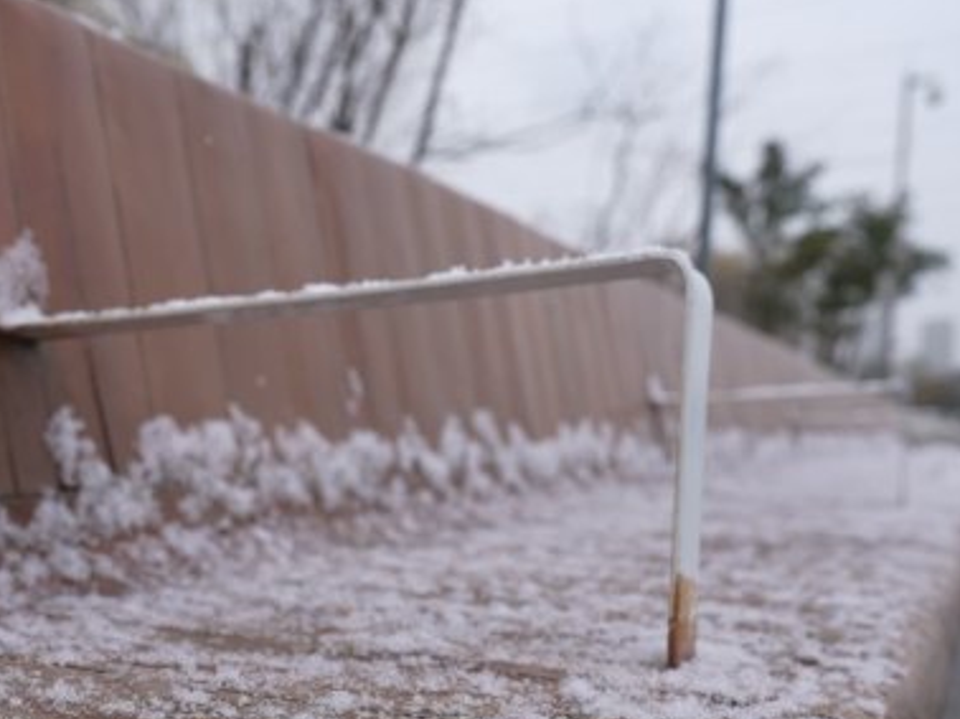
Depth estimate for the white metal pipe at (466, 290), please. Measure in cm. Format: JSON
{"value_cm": 68.2}
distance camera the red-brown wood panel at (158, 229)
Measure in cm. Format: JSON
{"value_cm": 97.3}
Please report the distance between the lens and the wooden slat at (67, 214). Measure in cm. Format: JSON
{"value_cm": 88.3}
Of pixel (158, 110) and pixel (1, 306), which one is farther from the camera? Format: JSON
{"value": "pixel (158, 110)"}
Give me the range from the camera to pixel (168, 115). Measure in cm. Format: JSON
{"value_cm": 100.3}
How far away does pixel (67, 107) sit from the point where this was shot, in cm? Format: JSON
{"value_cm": 90.0}
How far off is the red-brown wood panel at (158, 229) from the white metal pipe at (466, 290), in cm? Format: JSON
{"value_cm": 38.3}
